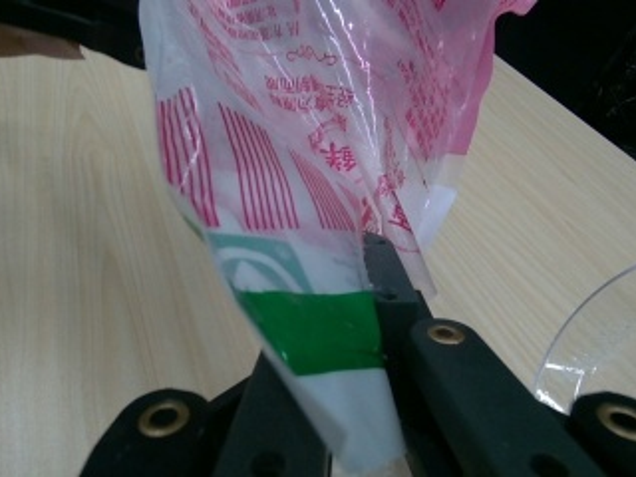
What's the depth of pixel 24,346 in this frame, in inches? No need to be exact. 9 inches.
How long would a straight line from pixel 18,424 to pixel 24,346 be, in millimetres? 41 millimetres.
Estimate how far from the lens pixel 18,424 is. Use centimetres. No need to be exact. 20 centimetres.
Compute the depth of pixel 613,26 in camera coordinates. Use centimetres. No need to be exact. 129 centimetres.
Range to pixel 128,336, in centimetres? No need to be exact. 24 centimetres.
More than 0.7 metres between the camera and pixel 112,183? No.
